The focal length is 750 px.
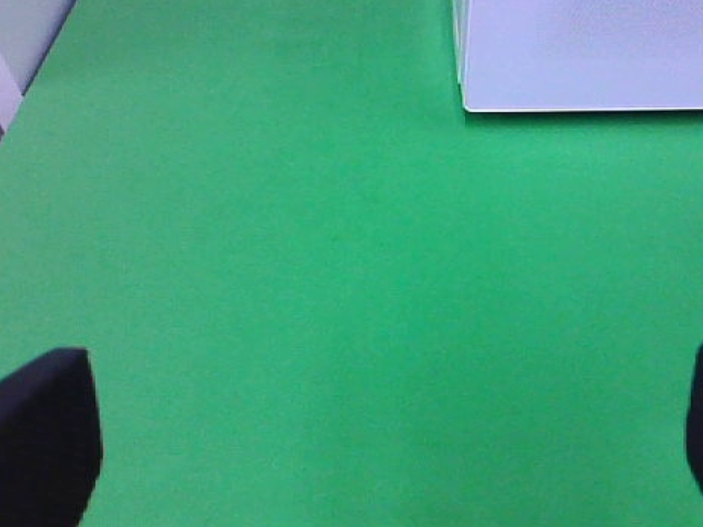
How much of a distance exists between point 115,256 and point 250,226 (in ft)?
0.283

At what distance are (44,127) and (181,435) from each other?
292 mm

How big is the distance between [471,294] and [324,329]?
8.9cm

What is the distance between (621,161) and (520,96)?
3.24 inches

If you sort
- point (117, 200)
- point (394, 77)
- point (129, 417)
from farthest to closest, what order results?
1. point (394, 77)
2. point (117, 200)
3. point (129, 417)

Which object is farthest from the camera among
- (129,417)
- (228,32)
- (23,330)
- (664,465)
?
(228,32)

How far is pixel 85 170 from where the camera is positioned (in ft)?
1.778

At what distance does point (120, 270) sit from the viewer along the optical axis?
0.482m

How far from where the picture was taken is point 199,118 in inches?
22.25

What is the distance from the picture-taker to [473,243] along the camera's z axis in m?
0.467

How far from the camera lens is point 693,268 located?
44.0 centimetres

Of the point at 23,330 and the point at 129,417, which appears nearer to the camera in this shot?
the point at 129,417

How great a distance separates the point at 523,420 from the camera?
1.290ft

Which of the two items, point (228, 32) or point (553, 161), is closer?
point (553, 161)

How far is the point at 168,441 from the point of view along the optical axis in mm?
407

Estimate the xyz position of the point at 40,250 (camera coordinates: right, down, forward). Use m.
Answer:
(-0.200, -0.009, 0.499)

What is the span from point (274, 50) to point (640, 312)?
357mm

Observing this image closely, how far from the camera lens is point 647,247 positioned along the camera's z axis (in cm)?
45.2

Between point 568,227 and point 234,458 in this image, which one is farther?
point 568,227

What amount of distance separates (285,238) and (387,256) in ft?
0.223

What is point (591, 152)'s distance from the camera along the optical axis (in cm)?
50.5

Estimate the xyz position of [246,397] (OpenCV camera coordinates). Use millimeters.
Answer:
(-57, 72, 418)

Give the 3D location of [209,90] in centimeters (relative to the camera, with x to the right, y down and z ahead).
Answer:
(-11.1, -13.6, 58.6)
